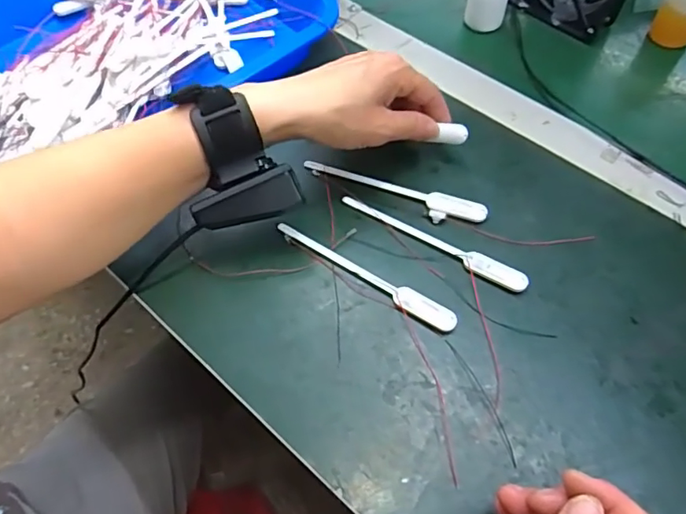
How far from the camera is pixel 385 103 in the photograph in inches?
14.59

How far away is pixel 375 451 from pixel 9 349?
1100mm

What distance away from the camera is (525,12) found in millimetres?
521

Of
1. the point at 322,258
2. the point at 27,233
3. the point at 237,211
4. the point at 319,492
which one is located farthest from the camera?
the point at 319,492

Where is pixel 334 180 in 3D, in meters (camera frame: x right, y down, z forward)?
(-0.006, -0.060, 0.420)

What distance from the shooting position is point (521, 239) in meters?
0.388

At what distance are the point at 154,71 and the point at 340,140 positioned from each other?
19.6cm

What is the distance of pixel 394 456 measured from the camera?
0.319 m

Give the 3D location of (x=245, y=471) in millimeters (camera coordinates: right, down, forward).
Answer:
(-182, 399, 996)

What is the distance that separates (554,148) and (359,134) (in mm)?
178

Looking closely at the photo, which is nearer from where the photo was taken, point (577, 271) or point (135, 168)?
point (135, 168)

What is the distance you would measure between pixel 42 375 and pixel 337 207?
967 millimetres

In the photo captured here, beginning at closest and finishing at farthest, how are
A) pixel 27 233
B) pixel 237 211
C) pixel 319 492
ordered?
pixel 27 233, pixel 237 211, pixel 319 492

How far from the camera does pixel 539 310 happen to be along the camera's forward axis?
36.0cm

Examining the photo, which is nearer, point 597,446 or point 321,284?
point 597,446

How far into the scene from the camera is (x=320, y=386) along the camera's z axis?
341 millimetres

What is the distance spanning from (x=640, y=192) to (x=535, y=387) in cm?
18.2

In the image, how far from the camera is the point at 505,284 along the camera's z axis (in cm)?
36.5

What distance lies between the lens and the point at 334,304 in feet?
1.213

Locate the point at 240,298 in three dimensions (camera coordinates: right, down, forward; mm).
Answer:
(-72, 29, 378)

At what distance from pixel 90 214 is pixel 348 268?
0.556 ft

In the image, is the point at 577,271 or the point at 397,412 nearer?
the point at 397,412

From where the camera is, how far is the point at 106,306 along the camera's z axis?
1173mm
